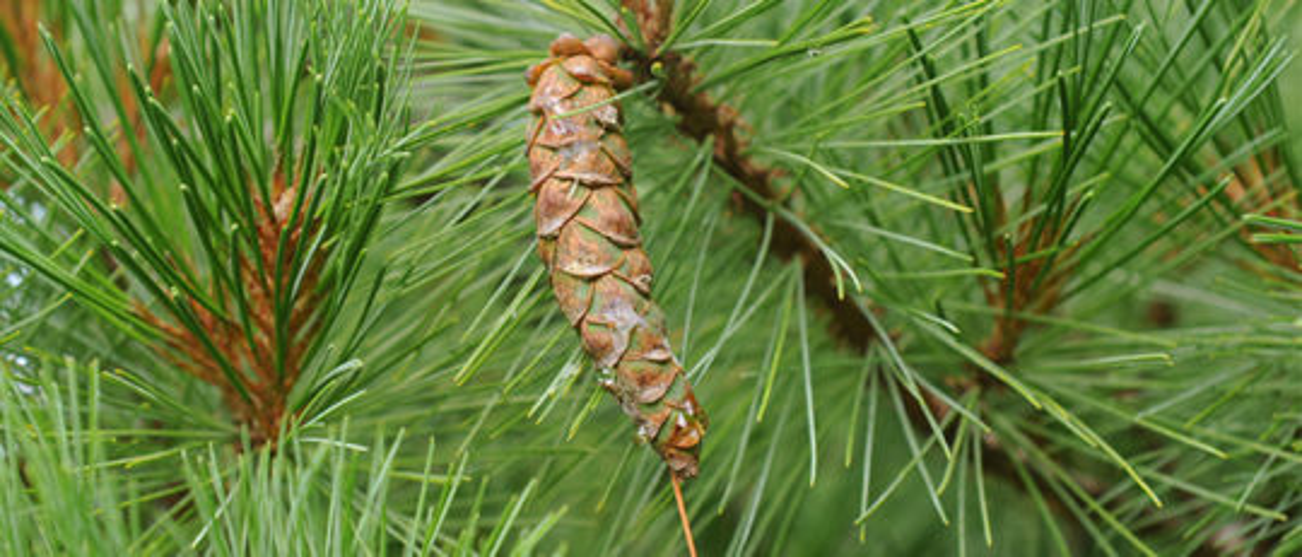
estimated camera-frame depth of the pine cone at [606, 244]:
463 mm.
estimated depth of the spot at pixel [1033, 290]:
559 mm.
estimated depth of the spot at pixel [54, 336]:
567 mm.
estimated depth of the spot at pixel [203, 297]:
475 mm.
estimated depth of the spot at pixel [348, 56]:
457 mm.
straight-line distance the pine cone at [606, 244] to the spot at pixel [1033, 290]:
168 mm.
